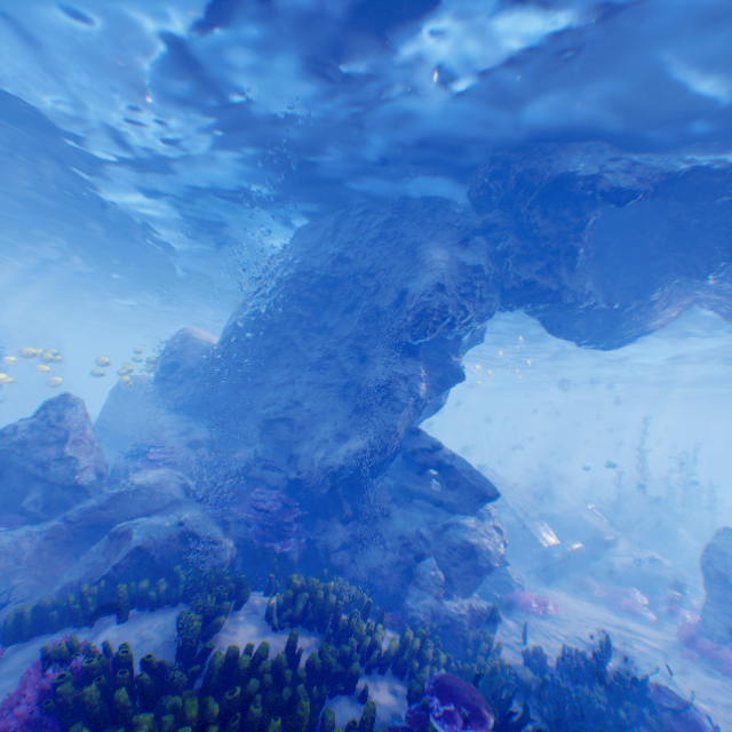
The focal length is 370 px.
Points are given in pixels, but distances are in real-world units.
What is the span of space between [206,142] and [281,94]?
3.21 metres

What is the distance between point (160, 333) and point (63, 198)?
3021cm

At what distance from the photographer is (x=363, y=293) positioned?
41.3 feet

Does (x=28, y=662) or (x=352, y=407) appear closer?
(x=28, y=662)

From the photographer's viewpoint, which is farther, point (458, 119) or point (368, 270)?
point (368, 270)

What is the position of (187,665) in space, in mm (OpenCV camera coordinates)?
(-2526, 4220, 5164)

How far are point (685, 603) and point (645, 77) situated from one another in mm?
21373

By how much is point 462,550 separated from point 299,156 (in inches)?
480

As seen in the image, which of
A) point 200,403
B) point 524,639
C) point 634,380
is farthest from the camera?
point 634,380

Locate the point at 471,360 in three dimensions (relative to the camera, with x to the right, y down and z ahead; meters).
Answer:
(10.16, -0.49, 35.16)

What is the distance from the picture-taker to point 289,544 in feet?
30.0

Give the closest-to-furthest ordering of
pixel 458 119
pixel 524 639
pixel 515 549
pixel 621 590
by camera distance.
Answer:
pixel 458 119 < pixel 524 639 < pixel 621 590 < pixel 515 549

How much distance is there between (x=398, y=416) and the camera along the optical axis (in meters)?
11.2

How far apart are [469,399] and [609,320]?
6001 cm

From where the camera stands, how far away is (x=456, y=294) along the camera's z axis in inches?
421

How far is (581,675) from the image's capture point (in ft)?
29.1

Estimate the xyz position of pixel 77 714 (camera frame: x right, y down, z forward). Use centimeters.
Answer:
(-329, 397, 417)

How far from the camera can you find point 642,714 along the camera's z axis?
25.0 ft

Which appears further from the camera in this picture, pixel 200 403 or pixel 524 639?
pixel 200 403

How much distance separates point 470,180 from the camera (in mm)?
10383

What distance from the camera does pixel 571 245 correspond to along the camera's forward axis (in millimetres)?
10125

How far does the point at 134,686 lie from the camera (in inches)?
170

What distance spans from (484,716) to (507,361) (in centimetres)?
3152
